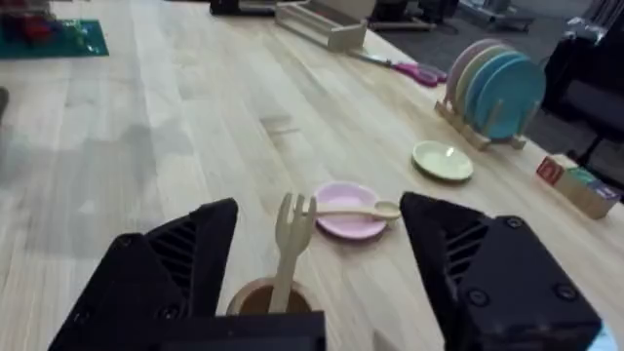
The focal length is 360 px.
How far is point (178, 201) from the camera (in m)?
0.347
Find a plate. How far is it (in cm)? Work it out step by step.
Location: (441, 159)
Edge pixels: (412, 151), (472, 170)
Span in pixels = sqrt((472 - 412)**2 + (170 - 151)**2) = 63 px
Actual span ~ 7.8 cm
Distance from the camera = focal length * actual span / span in pixels = 360 * 7.8 / 63 = 44.6 cm
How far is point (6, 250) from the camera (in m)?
0.278
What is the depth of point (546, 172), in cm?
47.6
